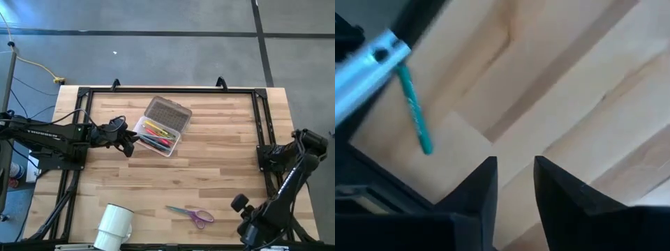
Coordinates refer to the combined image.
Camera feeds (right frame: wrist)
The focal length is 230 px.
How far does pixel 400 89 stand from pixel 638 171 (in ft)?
0.759

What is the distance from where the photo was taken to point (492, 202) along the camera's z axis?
8.0cm

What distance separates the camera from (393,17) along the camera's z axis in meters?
0.175

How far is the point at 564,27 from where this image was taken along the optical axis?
0.173m

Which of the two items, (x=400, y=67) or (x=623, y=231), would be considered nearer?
(x=623, y=231)

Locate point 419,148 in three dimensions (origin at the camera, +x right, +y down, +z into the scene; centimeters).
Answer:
(-8.2, 2.2, 21.7)

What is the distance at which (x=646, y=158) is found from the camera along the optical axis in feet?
0.693

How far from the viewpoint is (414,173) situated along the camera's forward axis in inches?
9.01

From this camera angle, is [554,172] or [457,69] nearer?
[554,172]

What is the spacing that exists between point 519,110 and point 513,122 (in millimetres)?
13

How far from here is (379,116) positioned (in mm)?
207

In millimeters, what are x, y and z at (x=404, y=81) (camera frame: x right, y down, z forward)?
(-83, -37, 187)

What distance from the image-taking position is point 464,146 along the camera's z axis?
0.707 ft

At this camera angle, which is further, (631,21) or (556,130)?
(556,130)

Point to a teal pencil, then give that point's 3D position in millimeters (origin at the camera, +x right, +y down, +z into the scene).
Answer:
[415,114], at (-79, -10, 201)

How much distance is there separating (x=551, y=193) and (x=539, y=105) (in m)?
0.127

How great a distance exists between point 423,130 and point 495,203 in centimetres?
13.8

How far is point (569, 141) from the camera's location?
0.684 ft
